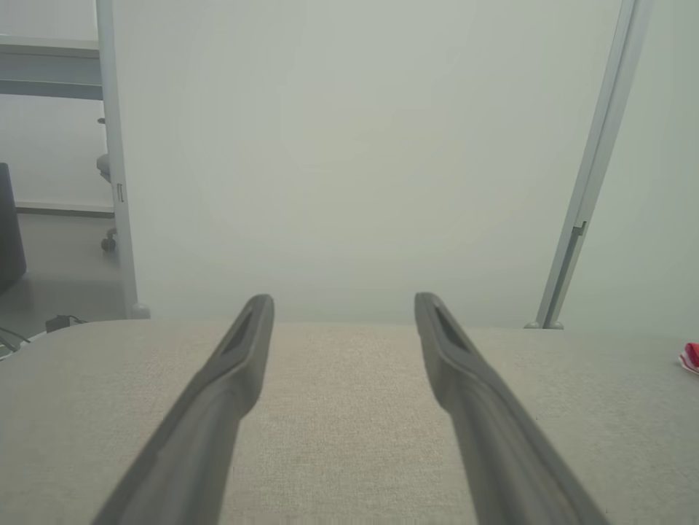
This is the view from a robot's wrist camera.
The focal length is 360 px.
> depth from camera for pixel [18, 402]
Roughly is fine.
31 cm
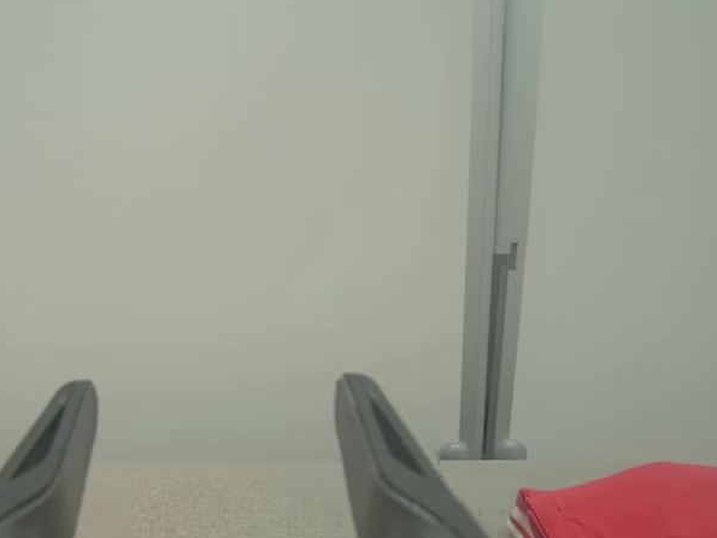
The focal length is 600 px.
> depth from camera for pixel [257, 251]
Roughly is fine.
75 cm
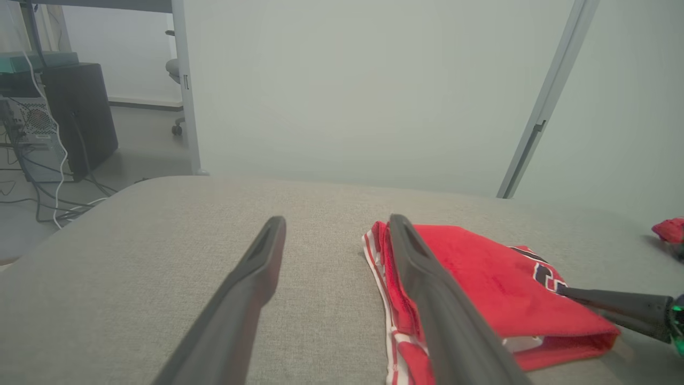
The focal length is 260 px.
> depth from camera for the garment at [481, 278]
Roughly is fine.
23 cm
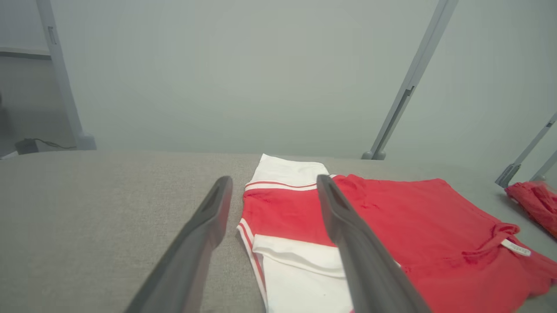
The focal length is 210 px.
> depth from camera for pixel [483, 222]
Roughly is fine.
33 cm
